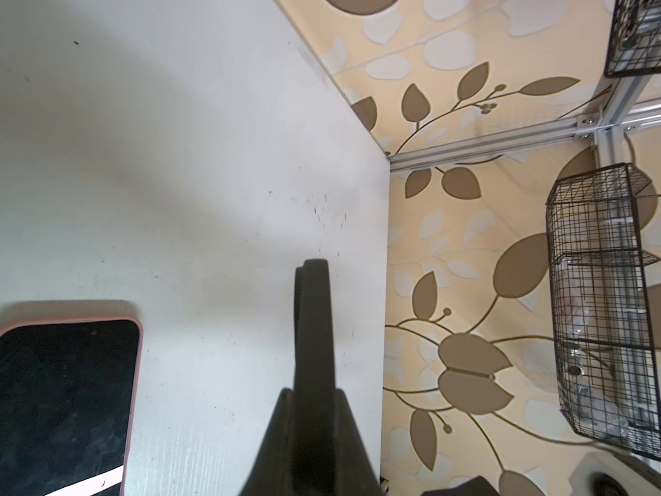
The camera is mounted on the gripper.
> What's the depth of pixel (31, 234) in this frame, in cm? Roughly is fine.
15
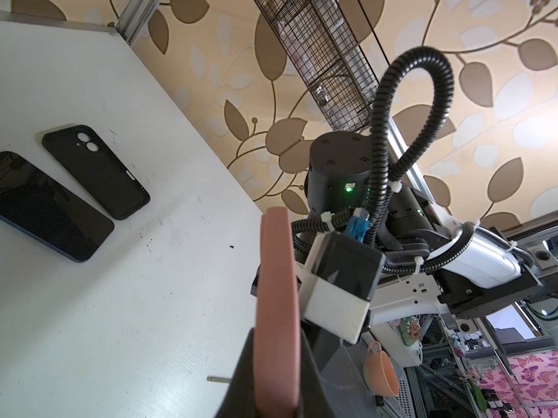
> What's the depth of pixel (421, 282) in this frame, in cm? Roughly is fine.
43
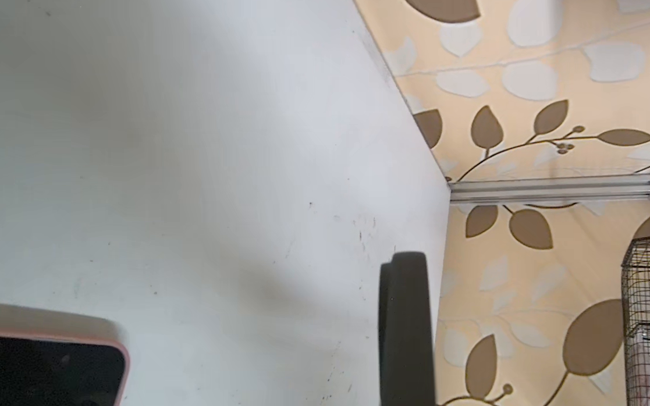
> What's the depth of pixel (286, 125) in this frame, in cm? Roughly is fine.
34
